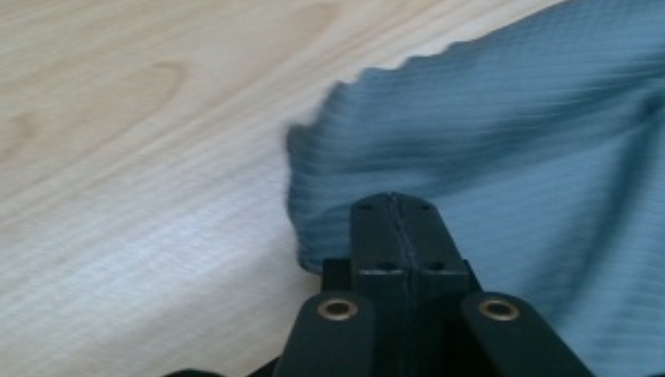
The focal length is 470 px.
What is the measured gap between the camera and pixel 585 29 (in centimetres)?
11.6

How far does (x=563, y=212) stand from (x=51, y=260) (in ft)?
0.430

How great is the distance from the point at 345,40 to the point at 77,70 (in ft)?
0.253

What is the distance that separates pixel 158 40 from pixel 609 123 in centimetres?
13.4

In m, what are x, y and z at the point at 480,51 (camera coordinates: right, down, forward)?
(0.034, -0.032, 0.110)

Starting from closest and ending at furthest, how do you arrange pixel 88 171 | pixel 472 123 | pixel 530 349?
pixel 530 349, pixel 472 123, pixel 88 171

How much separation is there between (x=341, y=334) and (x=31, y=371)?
8.2 cm

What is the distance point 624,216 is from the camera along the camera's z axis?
12.6 cm

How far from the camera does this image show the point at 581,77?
0.366 ft

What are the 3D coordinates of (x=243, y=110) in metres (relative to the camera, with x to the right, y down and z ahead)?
(-0.025, -0.022, 0.133)

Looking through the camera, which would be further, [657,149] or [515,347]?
[657,149]

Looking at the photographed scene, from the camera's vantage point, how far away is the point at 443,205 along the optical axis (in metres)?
0.107

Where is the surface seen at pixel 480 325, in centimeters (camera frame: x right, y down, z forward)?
(2.1, 2.0, 6.7)

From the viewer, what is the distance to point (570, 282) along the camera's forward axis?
11.8 centimetres

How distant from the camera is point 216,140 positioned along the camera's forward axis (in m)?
0.129

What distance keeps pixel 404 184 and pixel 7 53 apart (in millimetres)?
118

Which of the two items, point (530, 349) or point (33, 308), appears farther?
point (33, 308)

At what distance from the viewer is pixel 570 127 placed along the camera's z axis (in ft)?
0.436

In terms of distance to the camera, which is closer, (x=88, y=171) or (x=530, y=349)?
(x=530, y=349)

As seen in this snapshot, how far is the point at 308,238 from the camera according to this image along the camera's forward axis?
4.36 inches

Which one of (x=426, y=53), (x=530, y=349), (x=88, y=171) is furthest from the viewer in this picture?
(x=426, y=53)

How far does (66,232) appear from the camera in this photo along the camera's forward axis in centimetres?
11.7
